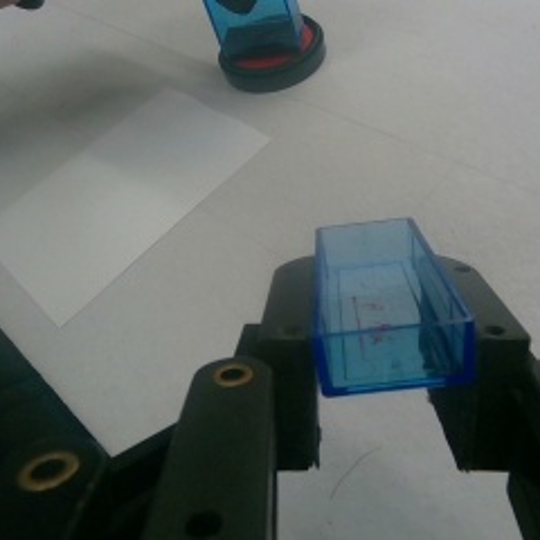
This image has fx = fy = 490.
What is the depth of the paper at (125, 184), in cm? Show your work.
Actual size ≈ 14.6 cm
Edges: (19, 279), (211, 108)
Size in pixels = √((211 − 19)² + (279 − 108)²) = 257 px
Distance from the camera = focal length × actual size / size in pixels = 490 × 14.6 / 257 = 27.8 cm
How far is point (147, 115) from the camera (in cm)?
31.3
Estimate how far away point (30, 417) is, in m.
0.212
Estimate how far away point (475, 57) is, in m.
0.285
